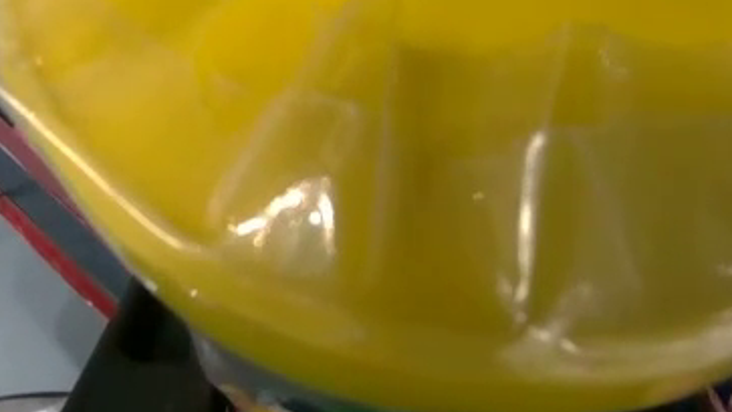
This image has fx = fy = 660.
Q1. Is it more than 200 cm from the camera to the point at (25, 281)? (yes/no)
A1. no

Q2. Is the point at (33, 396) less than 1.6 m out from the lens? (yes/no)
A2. yes

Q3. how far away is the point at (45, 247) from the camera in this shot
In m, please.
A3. 1.128 m

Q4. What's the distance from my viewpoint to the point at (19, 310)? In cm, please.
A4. 112.7 cm

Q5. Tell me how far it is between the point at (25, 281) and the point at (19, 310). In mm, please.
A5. 52 mm

